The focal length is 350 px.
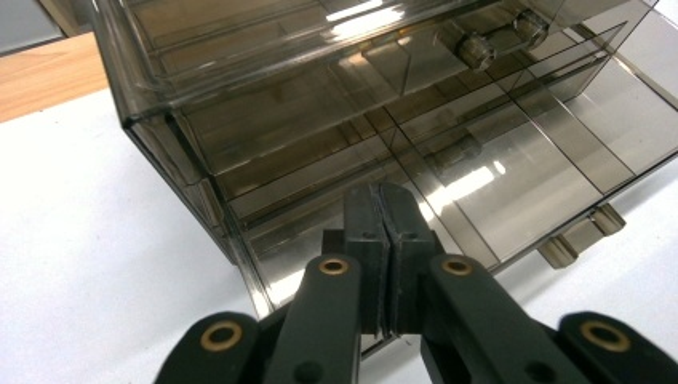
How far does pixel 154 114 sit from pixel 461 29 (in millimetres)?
93

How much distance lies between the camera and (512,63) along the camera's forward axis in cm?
16.1

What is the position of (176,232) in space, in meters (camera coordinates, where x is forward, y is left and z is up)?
(0.175, 0.082, -0.020)

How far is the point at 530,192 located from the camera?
0.628 ft

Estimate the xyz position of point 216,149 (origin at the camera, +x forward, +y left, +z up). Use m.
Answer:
(0.098, 0.035, 0.012)

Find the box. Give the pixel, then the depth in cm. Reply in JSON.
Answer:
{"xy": [336, 120], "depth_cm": 11.5}

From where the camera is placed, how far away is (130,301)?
0.520ft

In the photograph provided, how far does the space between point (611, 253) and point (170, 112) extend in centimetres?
20.8

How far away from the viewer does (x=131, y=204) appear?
0.599 feet

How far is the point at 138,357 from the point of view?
0.15 metres

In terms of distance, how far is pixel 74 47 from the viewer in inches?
10.63

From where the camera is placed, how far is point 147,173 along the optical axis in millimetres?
192

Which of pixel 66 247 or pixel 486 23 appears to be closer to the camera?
pixel 486 23

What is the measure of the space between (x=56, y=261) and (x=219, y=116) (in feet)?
0.47

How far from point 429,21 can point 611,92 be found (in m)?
0.20

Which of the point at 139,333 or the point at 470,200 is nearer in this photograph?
the point at 139,333

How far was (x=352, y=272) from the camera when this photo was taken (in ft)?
0.23

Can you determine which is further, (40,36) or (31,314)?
(40,36)
